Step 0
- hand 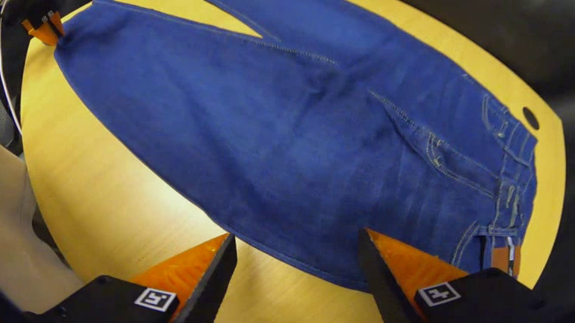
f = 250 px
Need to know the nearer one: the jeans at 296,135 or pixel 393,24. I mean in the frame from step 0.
the jeans at 296,135
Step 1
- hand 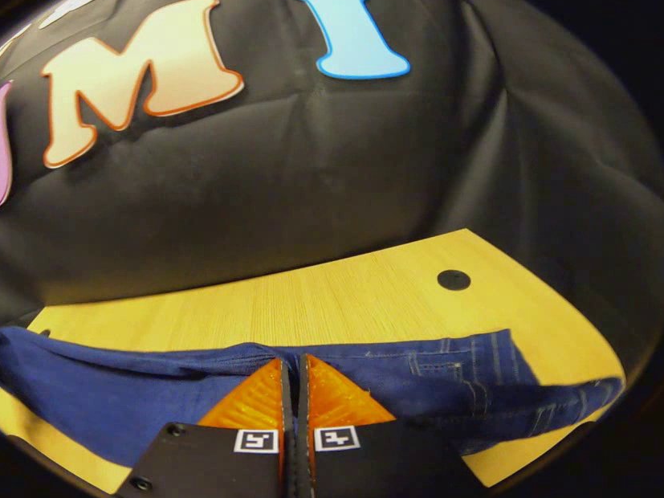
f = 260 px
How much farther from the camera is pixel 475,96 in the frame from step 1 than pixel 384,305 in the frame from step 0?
0.350m
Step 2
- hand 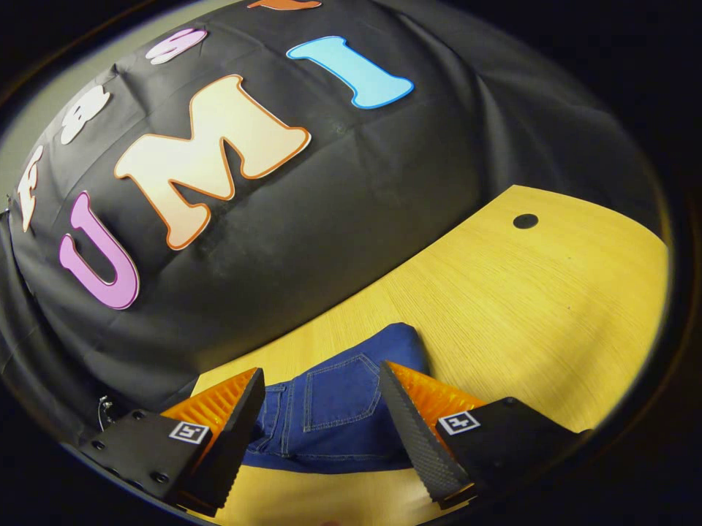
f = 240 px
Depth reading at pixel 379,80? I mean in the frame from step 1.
0.367m
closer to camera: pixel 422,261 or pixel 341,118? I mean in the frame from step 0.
pixel 422,261
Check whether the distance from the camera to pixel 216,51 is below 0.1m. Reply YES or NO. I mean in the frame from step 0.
NO
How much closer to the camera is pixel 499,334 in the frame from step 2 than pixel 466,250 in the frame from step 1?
0.215m
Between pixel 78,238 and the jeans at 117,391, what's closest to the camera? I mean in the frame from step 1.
the jeans at 117,391
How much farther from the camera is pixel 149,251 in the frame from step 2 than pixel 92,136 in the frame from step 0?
0.175m
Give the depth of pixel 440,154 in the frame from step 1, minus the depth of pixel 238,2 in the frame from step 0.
0.167m
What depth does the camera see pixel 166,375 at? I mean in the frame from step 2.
0.480m
